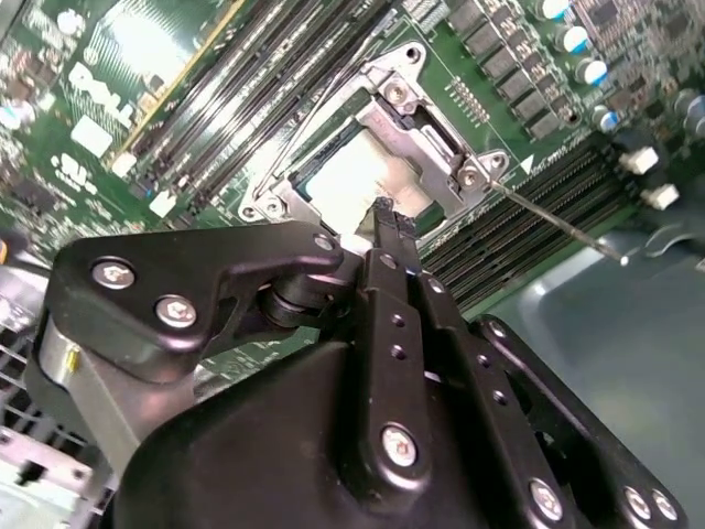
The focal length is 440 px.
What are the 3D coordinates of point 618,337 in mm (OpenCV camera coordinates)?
(104, 29, 168)

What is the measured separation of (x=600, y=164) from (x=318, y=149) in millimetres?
116

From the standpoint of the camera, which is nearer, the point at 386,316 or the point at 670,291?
the point at 386,316

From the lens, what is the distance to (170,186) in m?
0.179

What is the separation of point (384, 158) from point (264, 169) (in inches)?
1.98

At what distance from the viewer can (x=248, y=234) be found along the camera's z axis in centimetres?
10.0

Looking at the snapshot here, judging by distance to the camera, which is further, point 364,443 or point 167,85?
point 167,85

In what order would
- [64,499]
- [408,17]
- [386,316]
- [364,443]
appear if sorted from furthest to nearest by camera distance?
[64,499], [408,17], [386,316], [364,443]

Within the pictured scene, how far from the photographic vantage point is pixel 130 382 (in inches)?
2.70

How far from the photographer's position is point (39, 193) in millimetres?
191

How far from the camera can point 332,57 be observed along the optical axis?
15.9cm

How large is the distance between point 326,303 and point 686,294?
0.140m

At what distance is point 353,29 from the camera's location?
0.154 metres

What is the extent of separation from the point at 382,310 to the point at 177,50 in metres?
0.132

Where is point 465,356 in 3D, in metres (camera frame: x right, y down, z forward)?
(0.024, 0.020, 0.091)

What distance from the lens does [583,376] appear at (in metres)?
0.168

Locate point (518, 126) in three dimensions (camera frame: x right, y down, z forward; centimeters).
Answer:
(6.7, -5.4, 17.4)

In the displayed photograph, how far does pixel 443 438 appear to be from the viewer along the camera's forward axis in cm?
7.7

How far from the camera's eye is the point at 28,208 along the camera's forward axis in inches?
7.71

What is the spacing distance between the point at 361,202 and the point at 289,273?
0.088 metres

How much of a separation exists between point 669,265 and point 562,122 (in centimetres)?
7.1

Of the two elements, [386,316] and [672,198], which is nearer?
[386,316]

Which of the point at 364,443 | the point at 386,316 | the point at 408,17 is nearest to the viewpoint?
the point at 364,443
